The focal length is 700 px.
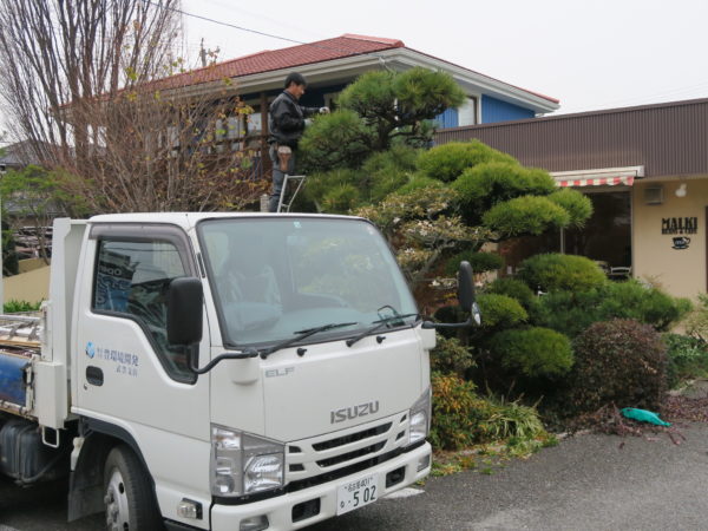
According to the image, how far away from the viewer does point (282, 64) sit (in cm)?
1440

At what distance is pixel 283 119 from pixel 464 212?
2.91 meters

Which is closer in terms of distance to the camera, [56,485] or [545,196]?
[56,485]

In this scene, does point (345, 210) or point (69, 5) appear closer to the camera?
point (345, 210)

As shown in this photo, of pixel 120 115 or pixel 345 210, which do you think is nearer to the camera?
pixel 345 210

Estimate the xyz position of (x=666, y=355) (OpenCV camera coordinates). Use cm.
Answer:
(318, 92, 716)

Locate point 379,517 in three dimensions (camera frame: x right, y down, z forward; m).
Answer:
(0.18, 1.74, 4.87)

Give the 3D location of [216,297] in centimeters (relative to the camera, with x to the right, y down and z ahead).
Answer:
(-70, 17, 358)

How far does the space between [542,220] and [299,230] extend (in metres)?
3.34

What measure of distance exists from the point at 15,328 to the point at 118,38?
10.1 metres

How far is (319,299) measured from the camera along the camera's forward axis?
13.4ft

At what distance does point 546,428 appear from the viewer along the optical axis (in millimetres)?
7125

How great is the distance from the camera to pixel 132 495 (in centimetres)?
389

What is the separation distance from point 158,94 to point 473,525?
8882 millimetres

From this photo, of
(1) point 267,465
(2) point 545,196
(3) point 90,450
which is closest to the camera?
(1) point 267,465

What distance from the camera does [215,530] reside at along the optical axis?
341 cm

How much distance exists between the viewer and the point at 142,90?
38.9 feet

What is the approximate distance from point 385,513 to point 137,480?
183cm

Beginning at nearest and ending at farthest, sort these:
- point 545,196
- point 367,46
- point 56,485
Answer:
point 56,485, point 545,196, point 367,46

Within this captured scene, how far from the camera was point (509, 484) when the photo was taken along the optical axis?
554 centimetres

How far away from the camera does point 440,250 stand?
291 inches

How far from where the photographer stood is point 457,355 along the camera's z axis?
6.79 m

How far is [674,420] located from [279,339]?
509 cm
